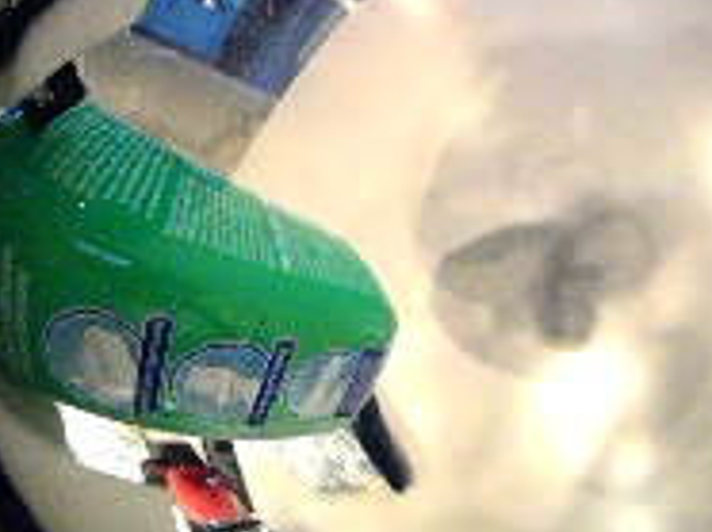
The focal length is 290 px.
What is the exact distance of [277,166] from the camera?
21.88 inches

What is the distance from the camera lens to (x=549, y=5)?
0.509ft

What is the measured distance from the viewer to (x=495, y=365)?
18.3 centimetres

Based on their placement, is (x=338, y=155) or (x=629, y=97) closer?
(x=629, y=97)

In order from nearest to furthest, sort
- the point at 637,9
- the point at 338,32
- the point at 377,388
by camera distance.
the point at 637,9 → the point at 377,388 → the point at 338,32

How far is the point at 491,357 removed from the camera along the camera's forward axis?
185mm

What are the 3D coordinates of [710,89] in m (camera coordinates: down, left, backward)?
(-0.104, -0.206, -0.061)

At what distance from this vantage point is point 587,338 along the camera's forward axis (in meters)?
0.133

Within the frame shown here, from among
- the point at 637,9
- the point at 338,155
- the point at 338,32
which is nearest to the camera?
the point at 637,9

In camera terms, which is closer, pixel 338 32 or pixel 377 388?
pixel 377 388

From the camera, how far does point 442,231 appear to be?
231 mm

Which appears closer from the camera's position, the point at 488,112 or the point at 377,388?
the point at 488,112

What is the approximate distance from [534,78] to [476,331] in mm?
209

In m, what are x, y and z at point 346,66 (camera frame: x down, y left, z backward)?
(-0.317, 0.037, -0.417)

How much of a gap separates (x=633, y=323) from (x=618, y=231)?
0.056m

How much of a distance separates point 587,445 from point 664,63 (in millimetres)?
266

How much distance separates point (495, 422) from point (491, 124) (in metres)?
0.234

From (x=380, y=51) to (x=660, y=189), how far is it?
0.394 metres

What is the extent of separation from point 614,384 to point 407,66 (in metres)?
0.374

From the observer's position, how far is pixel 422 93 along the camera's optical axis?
0.888 ft

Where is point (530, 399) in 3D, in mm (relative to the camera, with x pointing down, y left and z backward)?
(93, -105, -159)

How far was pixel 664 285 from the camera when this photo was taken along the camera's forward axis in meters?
0.098

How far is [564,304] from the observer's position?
0.146m
